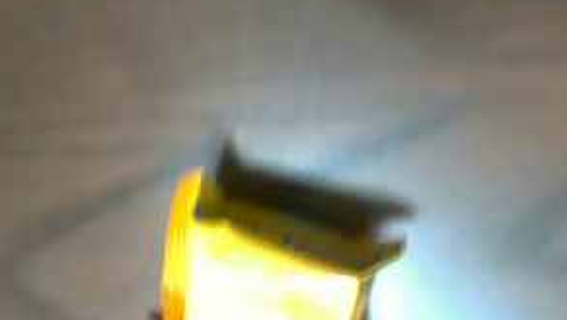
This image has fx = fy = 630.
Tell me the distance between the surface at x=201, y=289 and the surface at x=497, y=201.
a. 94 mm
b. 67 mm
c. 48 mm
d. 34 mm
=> a
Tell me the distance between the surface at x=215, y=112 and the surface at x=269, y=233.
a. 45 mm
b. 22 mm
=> a
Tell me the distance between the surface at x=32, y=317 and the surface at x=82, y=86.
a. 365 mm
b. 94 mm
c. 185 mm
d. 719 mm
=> b
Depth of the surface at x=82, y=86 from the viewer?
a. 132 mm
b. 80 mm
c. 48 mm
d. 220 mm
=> d
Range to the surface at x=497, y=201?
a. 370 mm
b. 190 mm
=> b
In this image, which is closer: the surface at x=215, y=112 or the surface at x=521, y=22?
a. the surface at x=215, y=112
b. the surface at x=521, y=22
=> b
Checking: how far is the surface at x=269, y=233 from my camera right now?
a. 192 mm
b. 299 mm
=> a
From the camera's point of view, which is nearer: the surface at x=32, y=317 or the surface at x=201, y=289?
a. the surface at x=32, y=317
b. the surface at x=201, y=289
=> b
